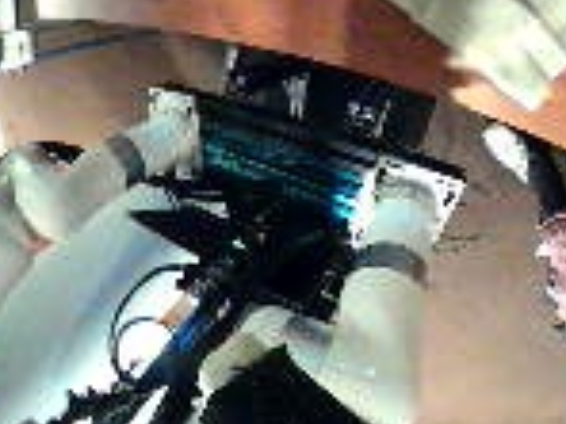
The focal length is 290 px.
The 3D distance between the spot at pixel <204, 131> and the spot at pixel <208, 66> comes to 36.8 inches.
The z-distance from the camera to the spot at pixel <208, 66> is 49.5 inches.
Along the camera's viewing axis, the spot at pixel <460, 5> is 7.8 inches out.
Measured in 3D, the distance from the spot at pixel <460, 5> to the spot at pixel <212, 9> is 12.2 inches.
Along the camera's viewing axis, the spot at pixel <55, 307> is 28.1 inches out.
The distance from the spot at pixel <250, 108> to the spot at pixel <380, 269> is 13.2 inches.
